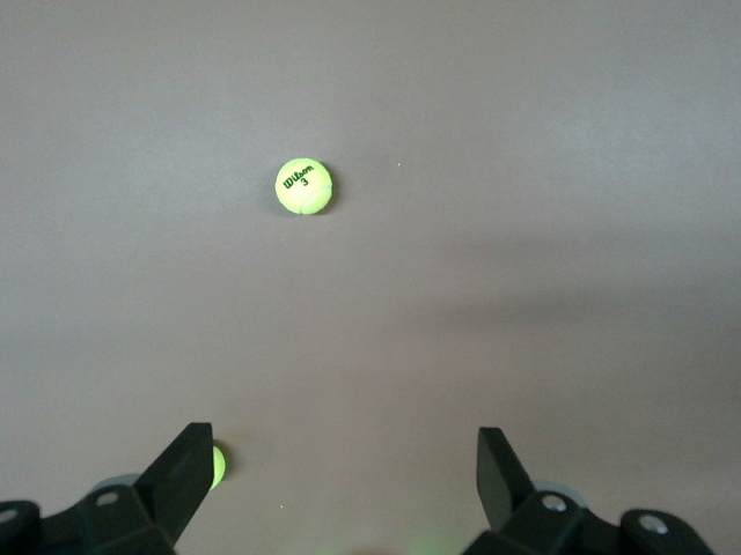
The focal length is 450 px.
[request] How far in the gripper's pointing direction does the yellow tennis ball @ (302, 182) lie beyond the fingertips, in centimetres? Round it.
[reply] 38cm
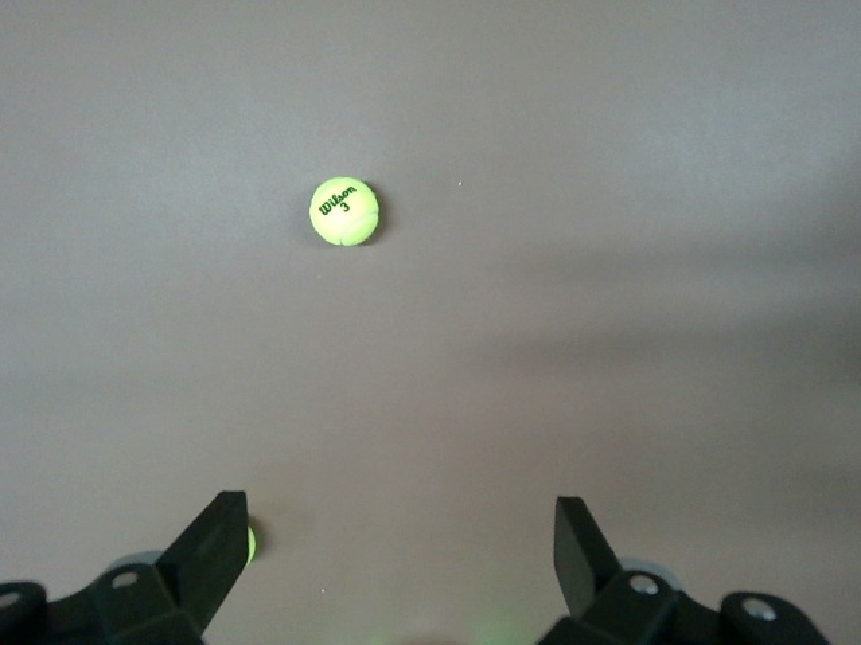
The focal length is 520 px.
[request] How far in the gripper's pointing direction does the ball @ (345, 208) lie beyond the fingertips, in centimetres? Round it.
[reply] 36cm
